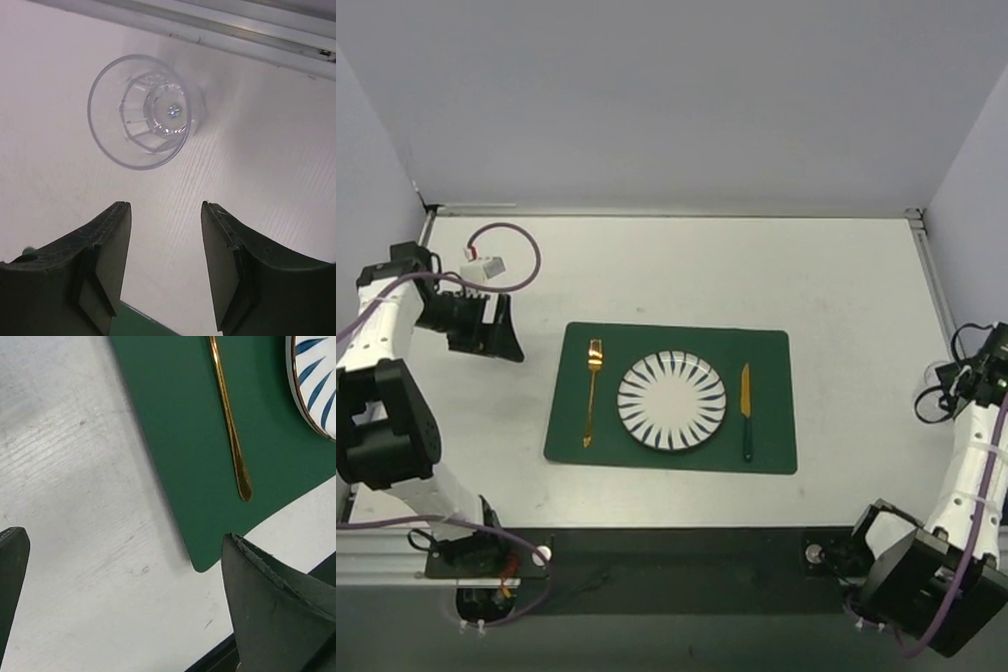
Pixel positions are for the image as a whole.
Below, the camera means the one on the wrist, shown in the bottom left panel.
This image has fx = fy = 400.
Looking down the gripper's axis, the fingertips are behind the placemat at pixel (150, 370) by 13.8 cm.
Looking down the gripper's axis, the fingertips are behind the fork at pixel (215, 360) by 16.0 cm.
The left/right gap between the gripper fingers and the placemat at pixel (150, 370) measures 1.1 cm right.
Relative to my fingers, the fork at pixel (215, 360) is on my right.
